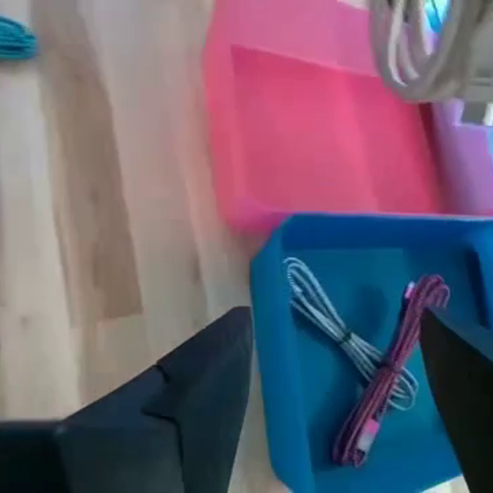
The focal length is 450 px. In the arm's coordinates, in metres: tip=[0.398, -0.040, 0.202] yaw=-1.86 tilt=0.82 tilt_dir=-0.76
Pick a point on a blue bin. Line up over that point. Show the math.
Blue bin: at (367, 252)
Going straight down, the gripper lands at: (173, 377)
Gap right in the image ~ 0.159 m
Gap up in the image ~ 0.113 m
Image right, in the arm's axes = (cos(yaw), sin(yaw)) = (cos(-1.86), sin(-1.86)) = (-0.285, -0.958)
Image up, in the arm's axes = (-sin(yaw), cos(yaw)) = (0.958, -0.285)
Move = gap right * image right + gap up * image up = 0.159 * (-0.285, -0.958) + 0.113 * (0.958, -0.285) = (0.063, -0.185) m
Goal = tip + move = (0.398, -0.040) + (0.063, -0.185) = (0.461, -0.225) m
Length of the move = sqrt(0.063**2 + (-0.185)**2) = 0.195 m
Lined up already (within 0.02 m)? 0.195 >= 0.02, so no
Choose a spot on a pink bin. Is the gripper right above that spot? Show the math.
Pink bin: at (325, 148)
Going straight down, the gripper lands at: (173, 377)
Gap right in the image ~ 0.115 m
Gap up in the image ~ 0.205 m
Image right, in the arm's axes = (cos(yaw), sin(yaw)) = (cos(-1.86), sin(-1.86)) = (-0.285, -0.958)
Image up, in the arm's axes = (-sin(yaw), cos(yaw)) = (0.958, -0.285)
Move = gap right * image right + gap up * image up = 0.115 * (-0.285, -0.958) + 0.205 * (0.958, -0.285) = (0.164, -0.169) m
Goal = tip + move = (0.398, -0.040) + (0.164, -0.169) = (0.562, -0.209) m
Length of the move = sqrt(0.164**2 + (-0.169)**2) = 0.235 m
Lined up (within 0.02 m)? 0.235 >= 0.02, so no
